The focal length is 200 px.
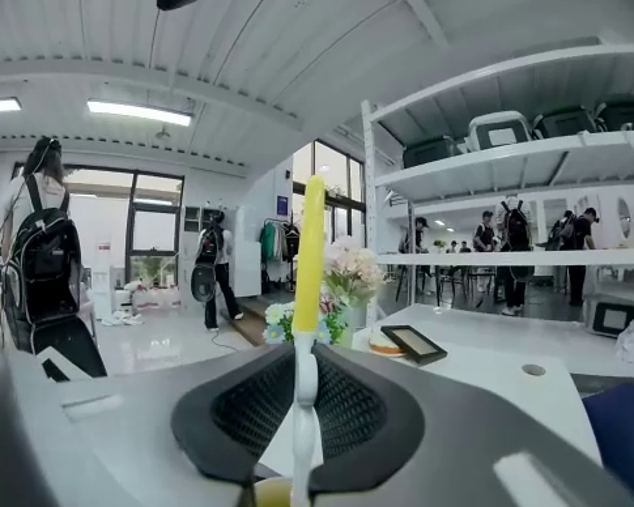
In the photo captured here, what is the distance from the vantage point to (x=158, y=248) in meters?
3.07

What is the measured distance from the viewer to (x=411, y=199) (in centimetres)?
134.4

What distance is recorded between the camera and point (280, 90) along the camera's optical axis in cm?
189.4

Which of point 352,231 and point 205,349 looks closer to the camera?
point 205,349

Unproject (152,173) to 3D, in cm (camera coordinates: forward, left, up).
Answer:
(289.9, 309.2, 154.0)

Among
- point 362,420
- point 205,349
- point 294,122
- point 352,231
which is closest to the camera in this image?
point 362,420

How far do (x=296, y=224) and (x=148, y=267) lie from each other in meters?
3.09

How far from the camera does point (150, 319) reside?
92.10 inches

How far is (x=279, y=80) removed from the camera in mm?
1730

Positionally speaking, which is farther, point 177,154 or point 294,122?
point 177,154

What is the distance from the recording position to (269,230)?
386.9 centimetres

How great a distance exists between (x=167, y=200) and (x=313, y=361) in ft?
14.24

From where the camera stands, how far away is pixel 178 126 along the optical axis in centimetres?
227.0

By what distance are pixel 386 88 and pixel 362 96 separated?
11.28 inches

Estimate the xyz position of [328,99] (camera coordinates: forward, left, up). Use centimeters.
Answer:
(207.6, -16.2, 188.6)

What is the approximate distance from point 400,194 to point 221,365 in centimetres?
135.5

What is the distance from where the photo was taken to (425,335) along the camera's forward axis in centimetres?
80.7

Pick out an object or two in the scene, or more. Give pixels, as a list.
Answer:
- brush handle (309, 258)
